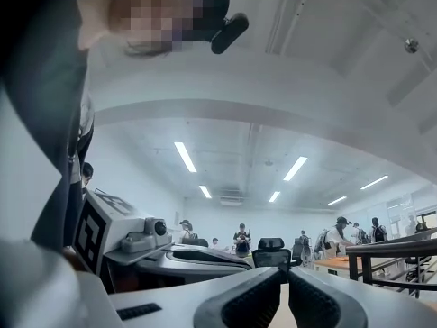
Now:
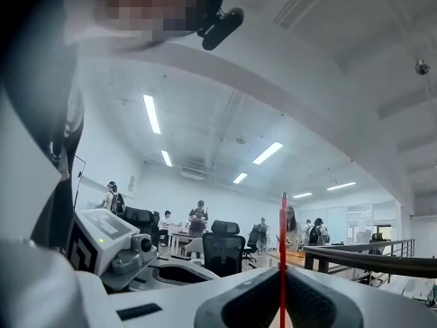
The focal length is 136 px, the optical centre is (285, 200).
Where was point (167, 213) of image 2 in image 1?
[214, 240]
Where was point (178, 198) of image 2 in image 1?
[221, 225]
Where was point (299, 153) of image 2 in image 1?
[325, 161]
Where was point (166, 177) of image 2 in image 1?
[207, 208]
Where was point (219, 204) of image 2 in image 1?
[259, 224]
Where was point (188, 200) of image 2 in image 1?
[231, 225]
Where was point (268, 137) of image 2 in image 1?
[292, 153]
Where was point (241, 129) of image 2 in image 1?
[266, 152]
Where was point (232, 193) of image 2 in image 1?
[269, 212]
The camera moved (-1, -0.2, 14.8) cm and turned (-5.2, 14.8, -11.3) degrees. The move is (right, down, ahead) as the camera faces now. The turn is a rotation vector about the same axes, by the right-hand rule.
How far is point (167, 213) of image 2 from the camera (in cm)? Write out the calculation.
In image 1: (214, 240)
Lens distortion: too large to triangulate
Estimated depth: about 441.4 cm
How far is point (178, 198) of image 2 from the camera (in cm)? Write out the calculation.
In image 1: (221, 225)
Lens distortion: too large to triangulate
Estimated depth: about 475.8 cm
